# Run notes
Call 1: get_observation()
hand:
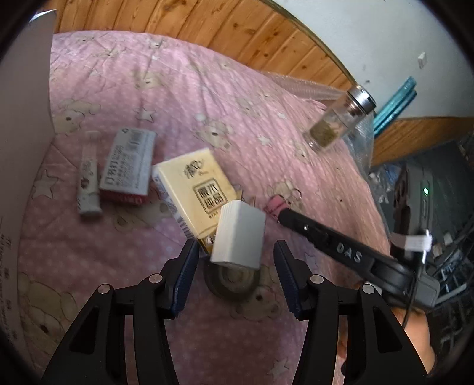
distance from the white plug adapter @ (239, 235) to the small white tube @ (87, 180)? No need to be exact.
They're about 12 cm apart.
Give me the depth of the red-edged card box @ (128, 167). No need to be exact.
I'd say 12 cm.
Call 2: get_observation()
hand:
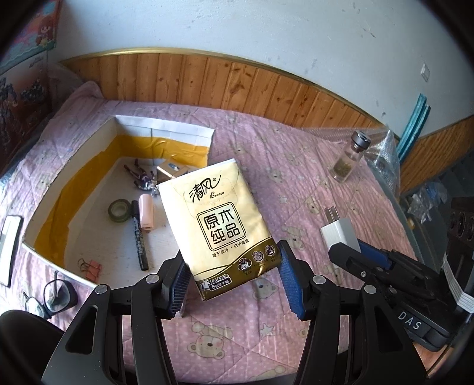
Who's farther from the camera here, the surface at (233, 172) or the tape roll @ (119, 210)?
The tape roll @ (119, 210), it's more distant.
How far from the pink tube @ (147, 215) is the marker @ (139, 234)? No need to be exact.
They're about 3 cm apart.
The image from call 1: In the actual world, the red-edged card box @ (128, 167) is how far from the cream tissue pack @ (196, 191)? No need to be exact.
They're about 6 cm apart.
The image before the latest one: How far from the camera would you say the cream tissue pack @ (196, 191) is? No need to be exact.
13 cm or so.
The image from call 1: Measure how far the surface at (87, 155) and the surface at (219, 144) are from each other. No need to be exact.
Just about 14 cm.
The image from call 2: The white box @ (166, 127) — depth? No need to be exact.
The white box @ (166, 127) sits about 32 cm away.
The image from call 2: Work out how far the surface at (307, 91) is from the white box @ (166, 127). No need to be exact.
roughly 60 cm
